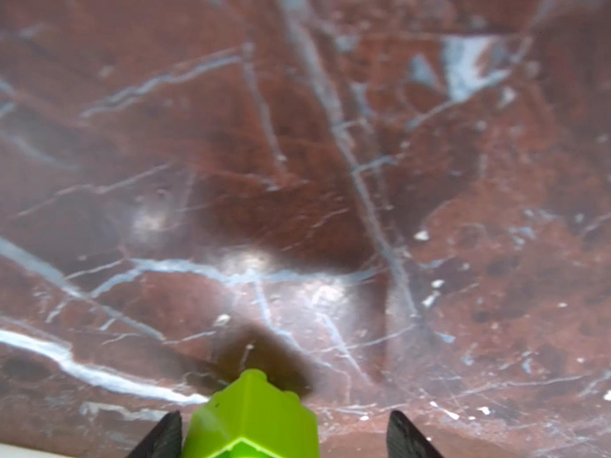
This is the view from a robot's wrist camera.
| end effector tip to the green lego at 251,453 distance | 1.2 cm |
